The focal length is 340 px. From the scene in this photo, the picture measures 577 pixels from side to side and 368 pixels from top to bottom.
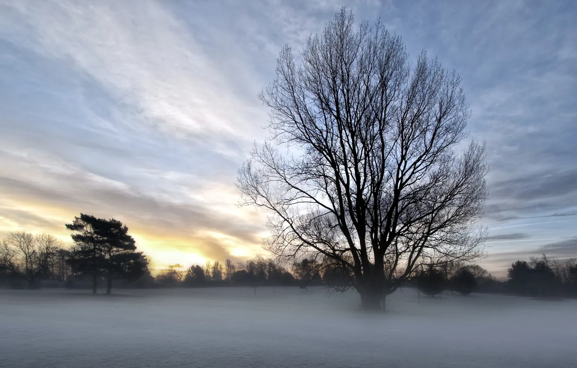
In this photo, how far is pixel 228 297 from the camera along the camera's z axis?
2223 inches

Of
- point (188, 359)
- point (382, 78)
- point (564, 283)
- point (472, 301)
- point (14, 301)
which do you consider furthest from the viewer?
point (564, 283)

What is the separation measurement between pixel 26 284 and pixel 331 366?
3281 inches

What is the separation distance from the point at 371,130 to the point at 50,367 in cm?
1509

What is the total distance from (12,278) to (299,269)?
241 feet

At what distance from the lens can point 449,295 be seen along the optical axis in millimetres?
65875

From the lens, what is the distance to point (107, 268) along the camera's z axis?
4456 cm

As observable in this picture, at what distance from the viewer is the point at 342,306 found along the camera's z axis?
25969 mm

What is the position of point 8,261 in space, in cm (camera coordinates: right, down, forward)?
(-5361, 1483, 6506)

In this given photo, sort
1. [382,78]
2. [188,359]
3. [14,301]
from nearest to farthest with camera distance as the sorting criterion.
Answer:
[188,359] < [382,78] < [14,301]

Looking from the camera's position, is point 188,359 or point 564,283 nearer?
point 188,359

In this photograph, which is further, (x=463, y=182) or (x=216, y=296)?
(x=216, y=296)

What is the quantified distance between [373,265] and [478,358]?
9845 mm

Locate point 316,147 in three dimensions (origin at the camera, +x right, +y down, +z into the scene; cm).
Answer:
(143, -185, 1734)

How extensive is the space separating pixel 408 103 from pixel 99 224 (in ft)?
138

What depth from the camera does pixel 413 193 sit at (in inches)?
667

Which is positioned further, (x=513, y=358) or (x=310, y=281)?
(x=310, y=281)

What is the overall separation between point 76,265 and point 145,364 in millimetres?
44363

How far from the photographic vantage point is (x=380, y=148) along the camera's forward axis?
1725 centimetres

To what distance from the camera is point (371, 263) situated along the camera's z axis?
1850cm

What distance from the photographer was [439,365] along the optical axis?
7293mm

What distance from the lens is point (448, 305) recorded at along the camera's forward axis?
40.6 m

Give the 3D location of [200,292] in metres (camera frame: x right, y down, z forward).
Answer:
(-18.69, 23.22, 72.31)
